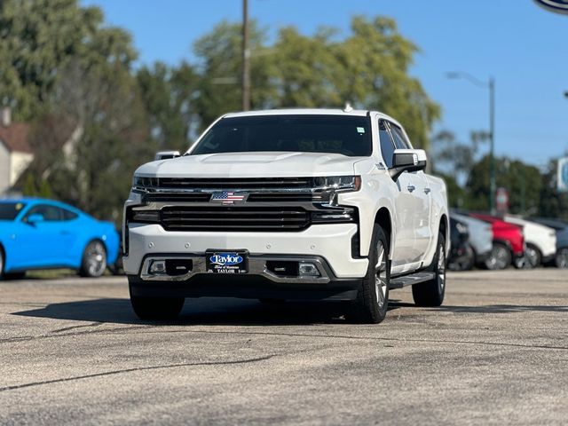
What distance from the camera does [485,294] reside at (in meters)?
15.7

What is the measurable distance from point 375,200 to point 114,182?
49.9m

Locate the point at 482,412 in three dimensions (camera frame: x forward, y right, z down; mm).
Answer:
(6223, 997, 1001)

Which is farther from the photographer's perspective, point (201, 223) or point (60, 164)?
point (60, 164)

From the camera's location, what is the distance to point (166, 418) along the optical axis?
19.8ft

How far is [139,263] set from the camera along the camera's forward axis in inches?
412

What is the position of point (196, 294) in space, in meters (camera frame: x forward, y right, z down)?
(10.35, -0.73, 0.68)

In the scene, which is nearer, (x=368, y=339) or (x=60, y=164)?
(x=368, y=339)

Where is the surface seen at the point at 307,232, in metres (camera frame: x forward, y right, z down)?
(10.02, 0.19, 0.16)

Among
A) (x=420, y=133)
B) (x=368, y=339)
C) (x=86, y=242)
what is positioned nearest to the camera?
(x=368, y=339)

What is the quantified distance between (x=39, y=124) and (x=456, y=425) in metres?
58.8

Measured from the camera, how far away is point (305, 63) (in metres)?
74.1

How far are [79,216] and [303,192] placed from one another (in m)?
13.1

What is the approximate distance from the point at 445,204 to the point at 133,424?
29.2 ft

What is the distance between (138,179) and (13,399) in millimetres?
4136

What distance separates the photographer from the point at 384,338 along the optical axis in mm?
9469

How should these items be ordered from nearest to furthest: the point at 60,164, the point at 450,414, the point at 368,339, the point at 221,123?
the point at 450,414
the point at 368,339
the point at 221,123
the point at 60,164

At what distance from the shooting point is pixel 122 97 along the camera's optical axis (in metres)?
65.1

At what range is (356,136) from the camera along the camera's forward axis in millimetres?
11727

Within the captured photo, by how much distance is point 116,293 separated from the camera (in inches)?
615

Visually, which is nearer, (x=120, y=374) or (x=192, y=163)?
(x=120, y=374)

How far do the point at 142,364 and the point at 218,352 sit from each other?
0.75 meters

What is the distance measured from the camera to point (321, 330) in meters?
10.1
